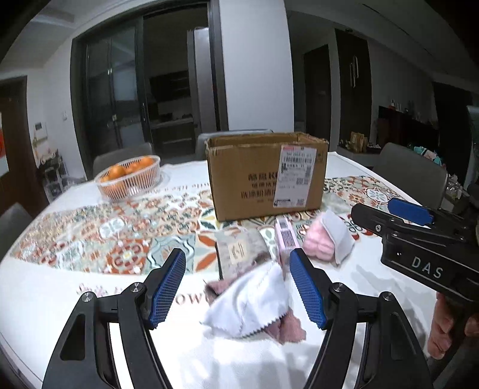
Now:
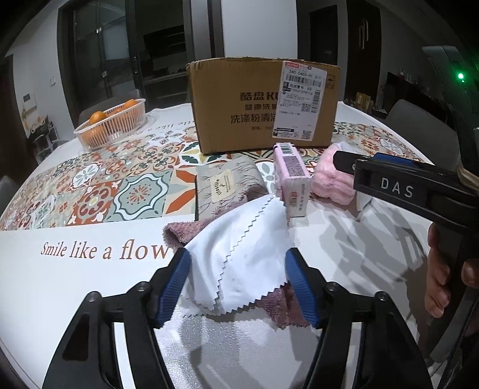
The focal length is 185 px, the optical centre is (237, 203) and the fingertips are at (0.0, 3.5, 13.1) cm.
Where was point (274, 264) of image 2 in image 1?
[275, 304]
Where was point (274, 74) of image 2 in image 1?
[274, 158]
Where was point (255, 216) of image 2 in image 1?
[263, 276]
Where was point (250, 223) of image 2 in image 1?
[260, 281]
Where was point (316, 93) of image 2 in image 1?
[308, 168]
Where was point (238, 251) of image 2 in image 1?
[253, 298]
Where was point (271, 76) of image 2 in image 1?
[272, 160]
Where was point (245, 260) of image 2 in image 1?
[257, 304]
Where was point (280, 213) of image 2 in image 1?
[279, 273]
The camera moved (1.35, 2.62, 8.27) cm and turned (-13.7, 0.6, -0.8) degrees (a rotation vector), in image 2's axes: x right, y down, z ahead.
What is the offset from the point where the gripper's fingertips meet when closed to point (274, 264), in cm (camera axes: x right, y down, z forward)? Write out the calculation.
In image 1: (275, 304)
Lens distortion: too large to triangulate
Estimated depth ≈ 11.9 cm
Right of the camera ≈ 2.5 cm
Down from the camera ≈ 4.1 cm
Offset = (right, down, depth) - fingertips = (2.5, 4.1, 11.9) - (0.0, 3.5, 13.1) = (2.5, 0.6, -1.2) cm
Between the fingers? maybe
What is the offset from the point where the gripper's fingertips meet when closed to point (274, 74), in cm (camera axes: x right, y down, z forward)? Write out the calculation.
In image 1: (274, 158)
Lens distortion: too large to triangulate
Estimated depth ≈ 20.4 cm
Right of the camera ≈ 5.0 cm
Down from the camera ≈ -17.8 cm
Offset = (right, down, depth) - fingertips = (5.0, -17.8, 20.4) - (0.0, 3.5, 13.1) = (5.0, -21.3, 7.3) cm
Between the fingers? no
